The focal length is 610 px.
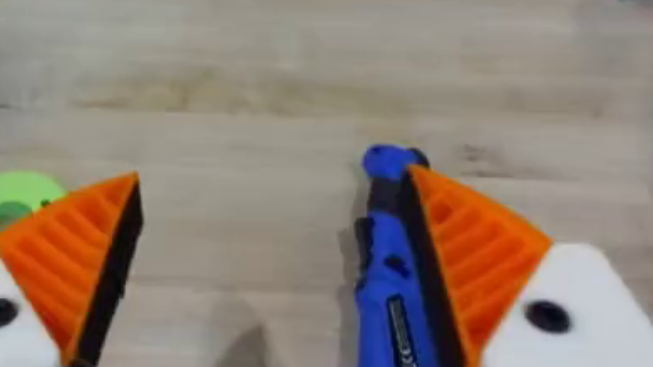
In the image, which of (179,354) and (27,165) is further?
(27,165)

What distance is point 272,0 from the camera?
0.515 meters

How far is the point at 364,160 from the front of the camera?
1.386ft

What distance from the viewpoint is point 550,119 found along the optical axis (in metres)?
0.475

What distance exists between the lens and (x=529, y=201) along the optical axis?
44.3cm

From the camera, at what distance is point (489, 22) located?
1.697ft

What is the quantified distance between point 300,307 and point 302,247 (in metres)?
0.041

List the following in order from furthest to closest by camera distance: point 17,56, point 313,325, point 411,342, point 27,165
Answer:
point 17,56 → point 27,165 → point 313,325 → point 411,342

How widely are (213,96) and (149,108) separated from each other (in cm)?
5.0

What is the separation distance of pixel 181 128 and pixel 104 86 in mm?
76

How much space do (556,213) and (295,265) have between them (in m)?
0.182

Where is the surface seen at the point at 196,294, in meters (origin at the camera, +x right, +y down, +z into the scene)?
(-0.084, 0.072, 0.394)

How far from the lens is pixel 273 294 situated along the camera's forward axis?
15.68 inches

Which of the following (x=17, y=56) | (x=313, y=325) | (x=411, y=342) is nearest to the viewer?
(x=411, y=342)

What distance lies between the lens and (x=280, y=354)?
38.1 centimetres

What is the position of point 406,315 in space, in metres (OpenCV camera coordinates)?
(0.043, 0.073, 0.354)

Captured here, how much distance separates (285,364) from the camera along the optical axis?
1.243ft

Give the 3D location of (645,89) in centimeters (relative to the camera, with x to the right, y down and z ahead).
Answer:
(24.0, -7.2, 49.4)

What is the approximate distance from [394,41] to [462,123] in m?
0.090

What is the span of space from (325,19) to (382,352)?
11.14 inches

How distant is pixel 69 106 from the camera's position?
45.2 centimetres

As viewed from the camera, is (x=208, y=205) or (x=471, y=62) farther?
(x=471, y=62)

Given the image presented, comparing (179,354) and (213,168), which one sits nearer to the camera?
(179,354)
